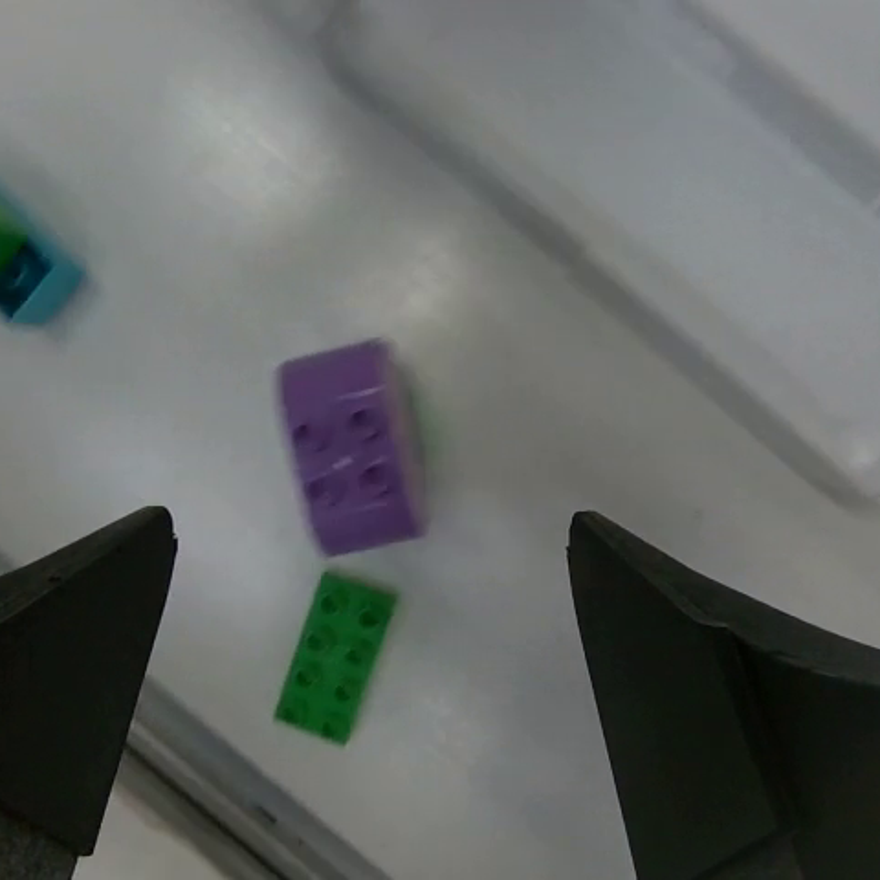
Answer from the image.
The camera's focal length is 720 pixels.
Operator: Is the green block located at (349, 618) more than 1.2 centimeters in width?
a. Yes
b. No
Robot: a
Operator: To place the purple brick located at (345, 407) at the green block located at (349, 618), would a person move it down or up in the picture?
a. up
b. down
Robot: b
